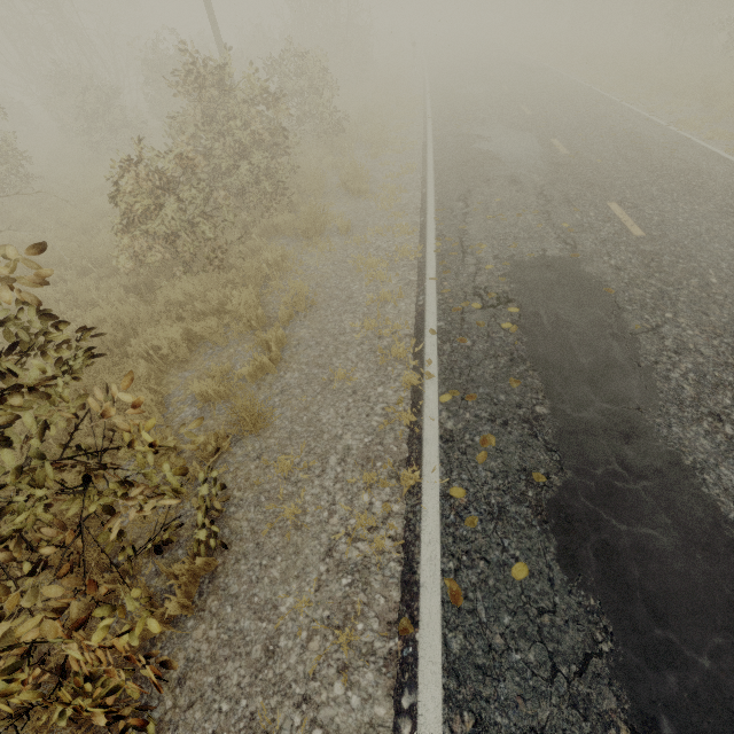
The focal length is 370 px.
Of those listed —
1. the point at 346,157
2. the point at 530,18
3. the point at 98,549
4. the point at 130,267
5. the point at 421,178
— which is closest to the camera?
the point at 98,549

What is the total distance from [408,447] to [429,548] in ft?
3.66

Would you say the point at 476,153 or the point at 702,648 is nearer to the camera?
the point at 702,648

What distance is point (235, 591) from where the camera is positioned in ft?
10.7

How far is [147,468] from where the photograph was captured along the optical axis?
4.33 metres

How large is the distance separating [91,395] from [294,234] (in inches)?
216

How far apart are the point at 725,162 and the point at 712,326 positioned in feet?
23.9

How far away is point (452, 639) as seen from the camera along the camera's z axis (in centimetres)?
274

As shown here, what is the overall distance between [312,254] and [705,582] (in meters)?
7.44

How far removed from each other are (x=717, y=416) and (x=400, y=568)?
11.7 feet

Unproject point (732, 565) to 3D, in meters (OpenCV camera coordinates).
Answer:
(2.81, 1.53, 2.82)

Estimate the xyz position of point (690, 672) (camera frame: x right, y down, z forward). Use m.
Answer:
(2.15, 2.03, 2.43)

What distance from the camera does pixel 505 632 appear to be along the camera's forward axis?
8.93 feet

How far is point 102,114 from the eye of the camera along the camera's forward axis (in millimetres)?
14836

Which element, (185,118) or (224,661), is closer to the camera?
(224,661)

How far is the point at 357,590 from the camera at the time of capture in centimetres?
317

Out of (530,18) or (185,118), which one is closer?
(185,118)

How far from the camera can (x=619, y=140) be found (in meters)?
10.4

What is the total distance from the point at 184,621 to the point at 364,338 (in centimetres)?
391

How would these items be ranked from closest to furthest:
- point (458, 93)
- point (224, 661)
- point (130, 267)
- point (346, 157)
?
point (224, 661) < point (130, 267) < point (346, 157) < point (458, 93)

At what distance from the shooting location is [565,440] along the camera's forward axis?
3768mm

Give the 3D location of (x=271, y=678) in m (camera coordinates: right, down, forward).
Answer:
(-0.73, 2.39, 2.81)

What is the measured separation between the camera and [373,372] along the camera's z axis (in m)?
5.09
